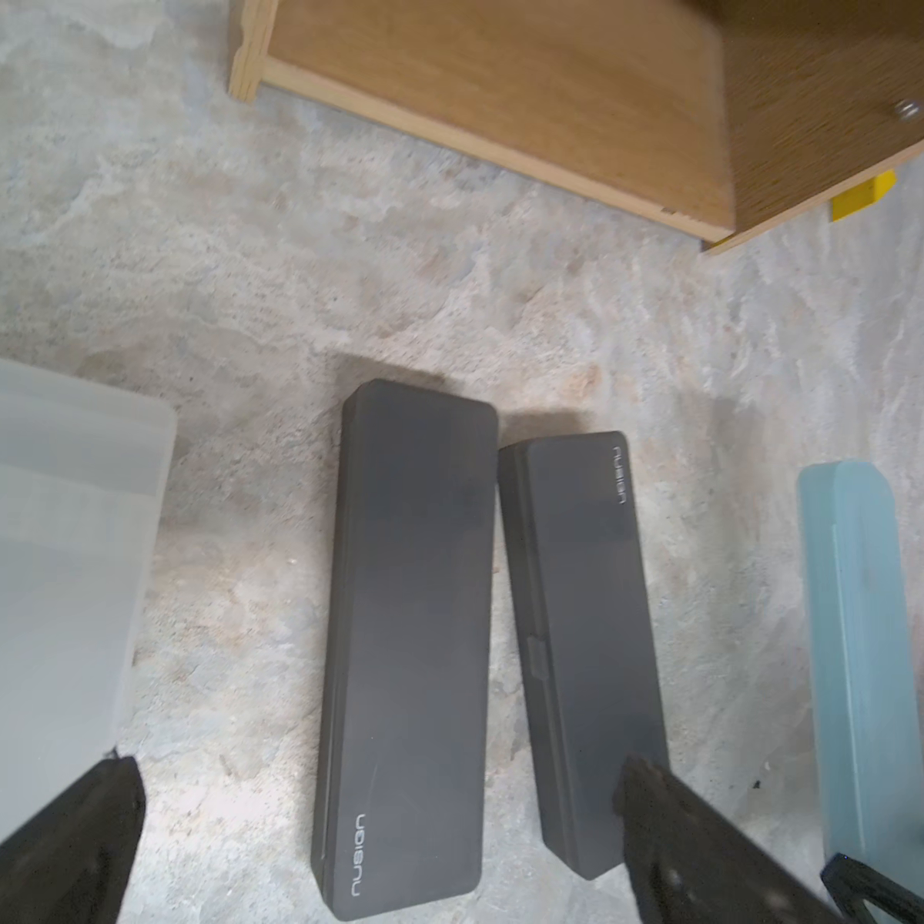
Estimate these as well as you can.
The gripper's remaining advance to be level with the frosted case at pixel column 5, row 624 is 6 cm.
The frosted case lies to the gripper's left.
